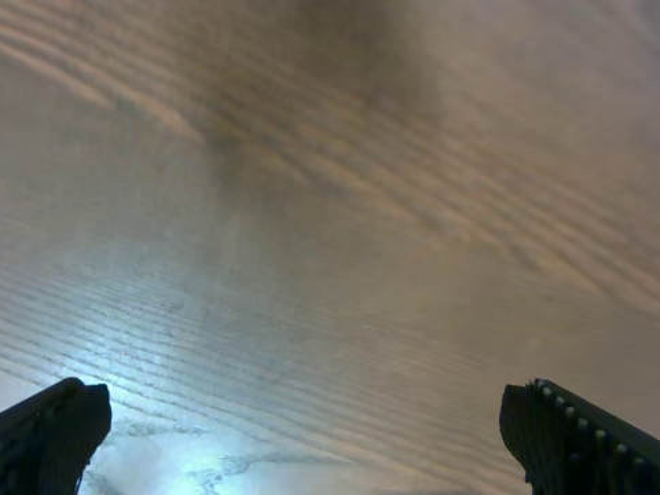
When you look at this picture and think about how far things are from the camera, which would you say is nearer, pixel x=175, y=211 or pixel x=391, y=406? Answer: Pixel x=175, y=211.
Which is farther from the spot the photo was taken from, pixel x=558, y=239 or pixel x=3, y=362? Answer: Pixel x=558, y=239.
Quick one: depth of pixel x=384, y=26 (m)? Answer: ~0.318 meters.
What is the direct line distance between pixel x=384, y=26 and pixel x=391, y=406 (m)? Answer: ~0.274 meters.
